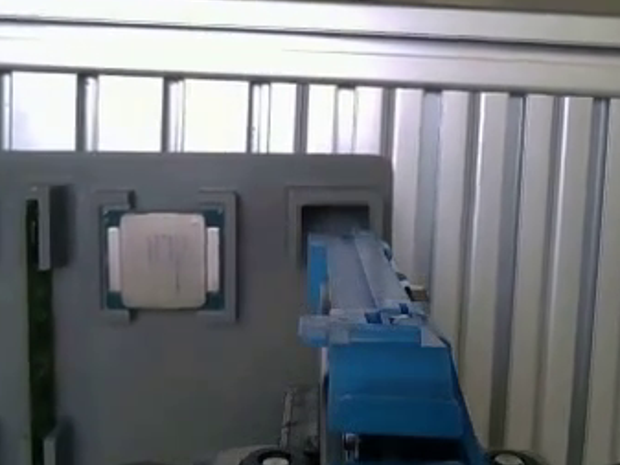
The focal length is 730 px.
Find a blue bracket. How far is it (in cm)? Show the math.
Location: (398, 447)
Endpoints: (322, 426), (464, 407)
Size in pixels = sqrt((464 - 322)**2 + (426 - 407)**2) = 143 px
Actual size ~ 2.3 cm
Distance = focal length * actual size / size in pixels = 730 * 2.3 / 143 = 11.7 cm
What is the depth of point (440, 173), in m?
0.344
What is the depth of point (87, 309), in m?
0.331
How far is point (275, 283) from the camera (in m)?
0.333
